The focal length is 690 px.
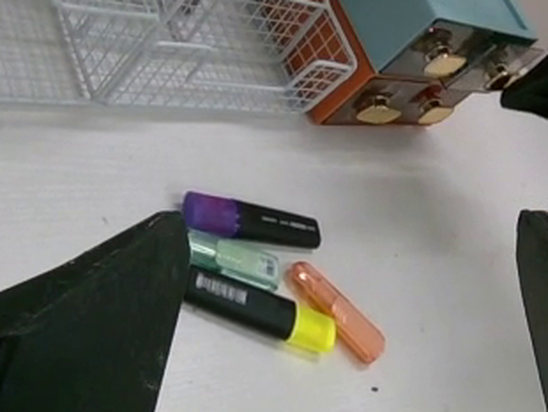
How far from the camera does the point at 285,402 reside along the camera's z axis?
429mm

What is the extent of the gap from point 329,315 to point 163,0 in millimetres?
275

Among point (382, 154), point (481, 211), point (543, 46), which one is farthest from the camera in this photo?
point (543, 46)

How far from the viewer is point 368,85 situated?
21.26 inches

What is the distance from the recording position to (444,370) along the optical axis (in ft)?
1.717

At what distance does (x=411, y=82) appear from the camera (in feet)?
1.848

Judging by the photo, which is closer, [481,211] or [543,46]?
[481,211]

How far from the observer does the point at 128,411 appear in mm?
123

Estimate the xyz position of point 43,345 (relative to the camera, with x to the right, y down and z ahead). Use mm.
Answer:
(-29, 18, 95)

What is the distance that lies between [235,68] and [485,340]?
0.304 meters

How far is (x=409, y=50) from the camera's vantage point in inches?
19.95

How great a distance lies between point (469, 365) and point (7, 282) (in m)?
0.346

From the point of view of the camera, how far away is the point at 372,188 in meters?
0.584

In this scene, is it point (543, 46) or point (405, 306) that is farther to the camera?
point (543, 46)

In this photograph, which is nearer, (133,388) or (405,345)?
(133,388)

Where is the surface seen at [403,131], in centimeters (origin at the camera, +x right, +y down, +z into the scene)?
(12.6, -7.2, 65.9)

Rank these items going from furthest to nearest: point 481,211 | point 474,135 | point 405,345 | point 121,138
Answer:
point 474,135
point 481,211
point 405,345
point 121,138

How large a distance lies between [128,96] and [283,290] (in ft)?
0.549

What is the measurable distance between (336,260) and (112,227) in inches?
6.72

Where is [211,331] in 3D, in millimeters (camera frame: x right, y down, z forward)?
(-36, 73, 424)

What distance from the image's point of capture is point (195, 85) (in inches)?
20.55

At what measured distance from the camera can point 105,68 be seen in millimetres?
479

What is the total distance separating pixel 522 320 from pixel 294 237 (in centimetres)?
26.0
